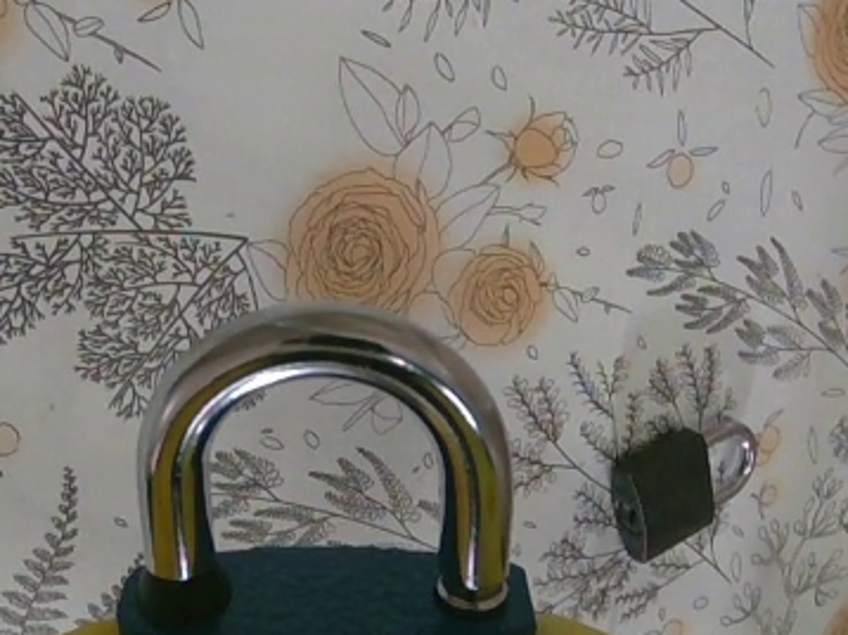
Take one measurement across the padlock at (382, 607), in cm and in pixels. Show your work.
Actual size: about 3.7 cm
Endpoints: (119, 607), (531, 607)
Apparent size = 531 - 119 = 412 px
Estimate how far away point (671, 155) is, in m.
0.251
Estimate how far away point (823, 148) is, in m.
0.274
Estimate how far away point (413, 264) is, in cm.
22.6
